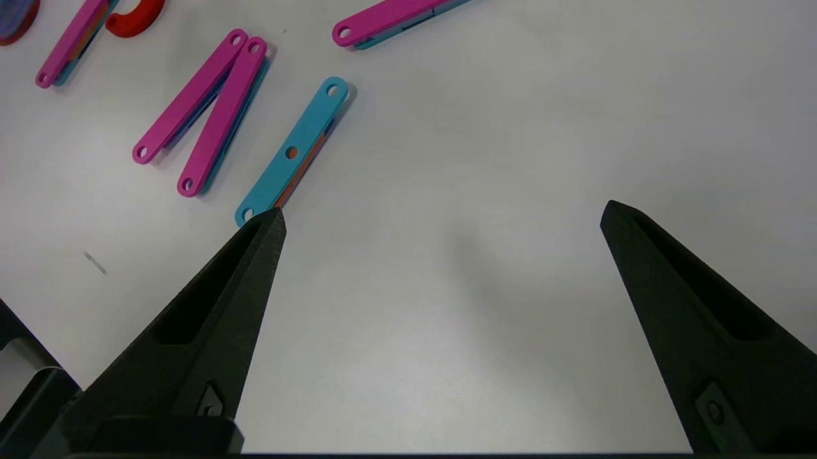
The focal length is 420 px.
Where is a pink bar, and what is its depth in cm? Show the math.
Location: (202, 83)
Edge pixels: (137, 162), (245, 32)
Span in pixels = sqrt((245 - 137)**2 + (162 - 32)**2) = 169 px
Real span ~ 12.9 cm
Distance = focal length * real span / span in pixels = 420 * 12.9 / 169 = 32.1 cm
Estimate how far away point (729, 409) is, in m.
0.072
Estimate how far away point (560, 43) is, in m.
0.253
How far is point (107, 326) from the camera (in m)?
0.303
